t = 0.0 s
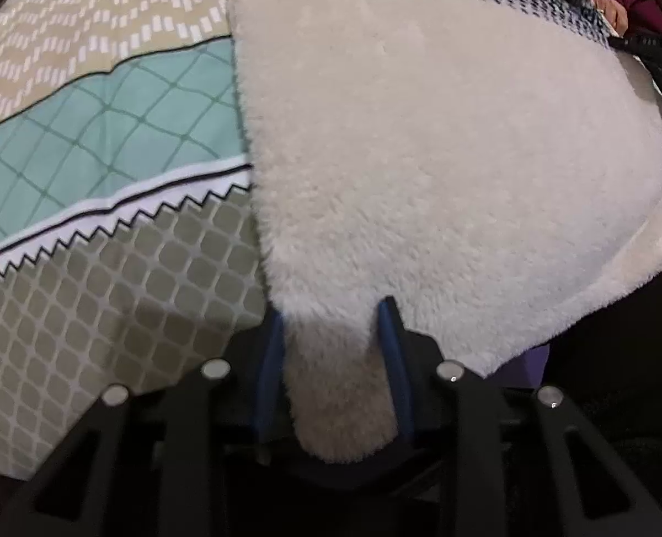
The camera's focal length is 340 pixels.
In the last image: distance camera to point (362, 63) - 132 millimeters
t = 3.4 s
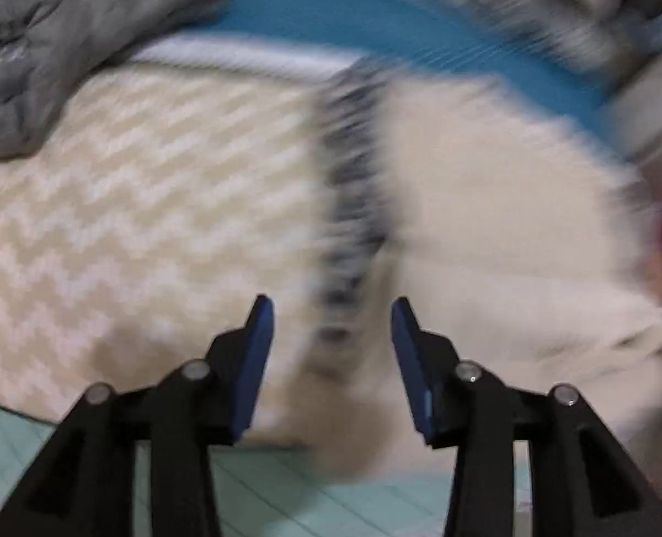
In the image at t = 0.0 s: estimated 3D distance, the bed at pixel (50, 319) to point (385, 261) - 125 millimeters
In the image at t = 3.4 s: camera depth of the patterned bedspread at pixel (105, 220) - 163 millimeters
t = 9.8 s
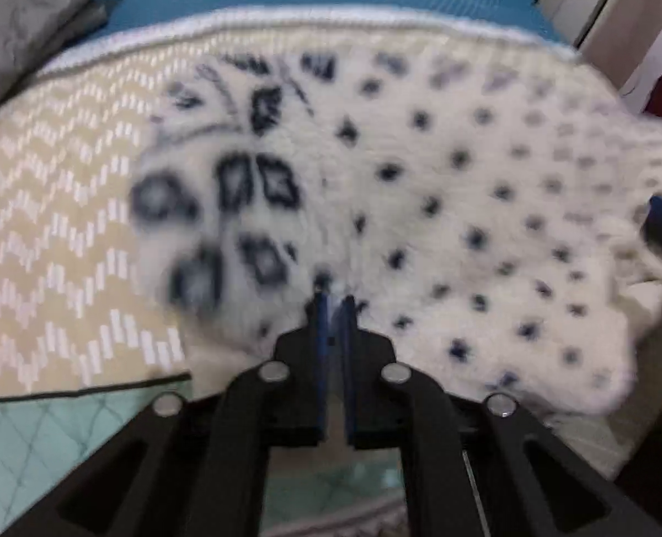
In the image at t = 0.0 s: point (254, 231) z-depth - 122 millimeters
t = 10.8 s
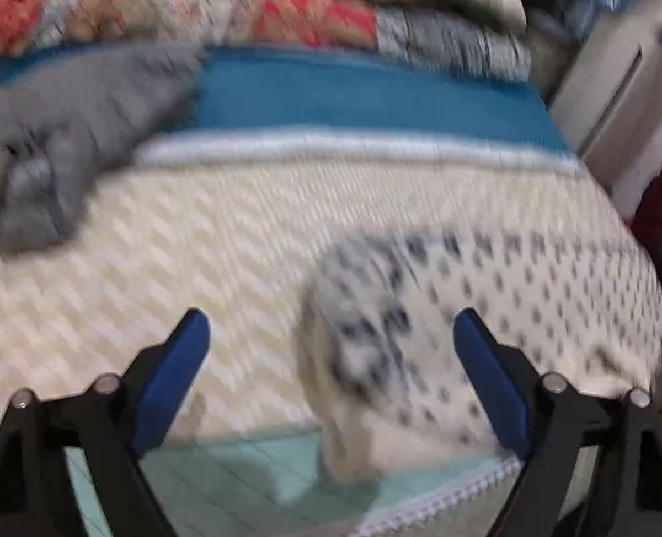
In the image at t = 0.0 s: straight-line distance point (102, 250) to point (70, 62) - 119 millimeters
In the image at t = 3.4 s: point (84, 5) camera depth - 138 millimeters
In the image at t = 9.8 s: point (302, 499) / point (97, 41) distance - 417 millimeters
